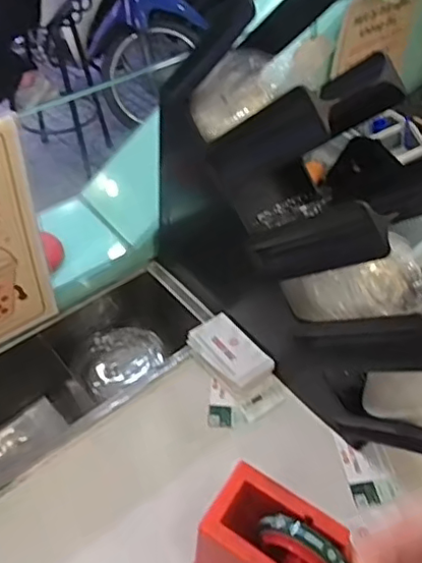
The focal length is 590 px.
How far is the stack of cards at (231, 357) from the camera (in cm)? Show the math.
Opposite edges: (193, 328), (259, 391)
Physical span ≈ 11.1 cm
Span in pixels = √((259 - 193)² + (391 - 328)²) = 91 px
Distance from the camera = focal length × physical span / span in pixels = 590 × 11.1 / 91 = 72.0 cm
